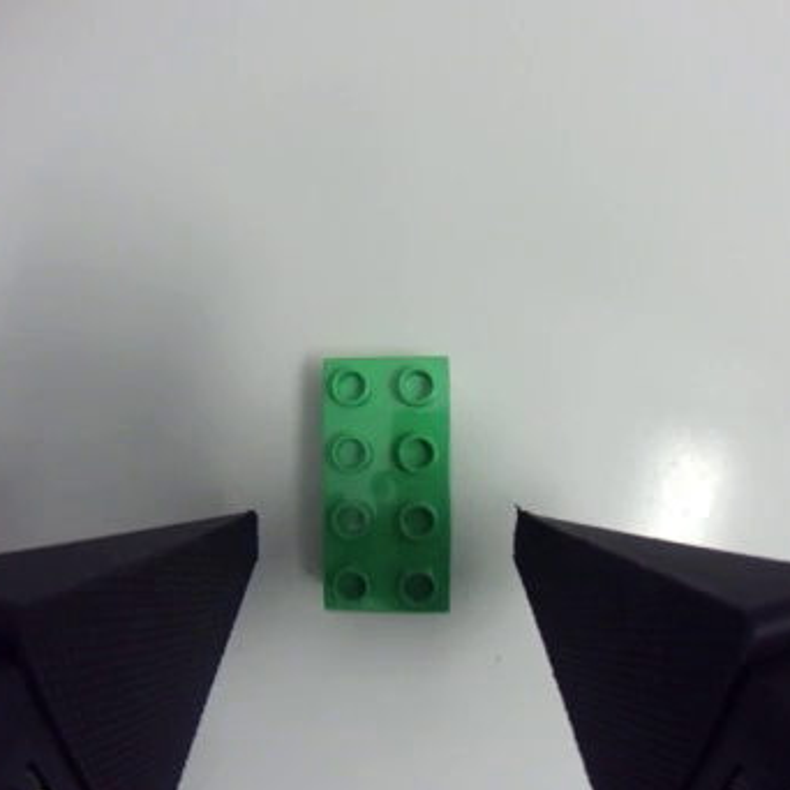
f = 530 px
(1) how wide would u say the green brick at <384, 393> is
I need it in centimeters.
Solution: Approx. 3.0 centimeters.
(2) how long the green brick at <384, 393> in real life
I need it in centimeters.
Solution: Approx. 6.2 centimeters.
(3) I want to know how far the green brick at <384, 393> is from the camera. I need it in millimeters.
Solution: Approx. 128 millimeters.
